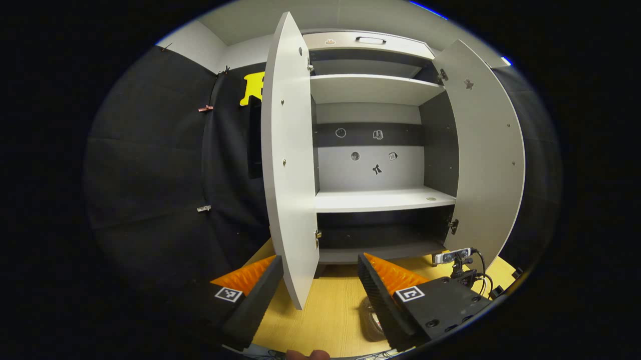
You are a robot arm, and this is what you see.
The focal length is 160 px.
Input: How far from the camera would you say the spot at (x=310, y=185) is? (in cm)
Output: 38.2 cm, roughly.
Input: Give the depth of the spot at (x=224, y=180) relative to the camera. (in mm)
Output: Approximately 894 mm.
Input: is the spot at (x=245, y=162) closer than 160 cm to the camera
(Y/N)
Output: Y.
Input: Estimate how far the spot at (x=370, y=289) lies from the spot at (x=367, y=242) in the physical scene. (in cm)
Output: Estimated: 48.7 cm.
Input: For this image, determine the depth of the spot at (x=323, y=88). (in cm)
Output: It's roughly 48.7 cm from the lens.
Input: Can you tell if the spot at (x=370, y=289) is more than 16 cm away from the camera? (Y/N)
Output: N.
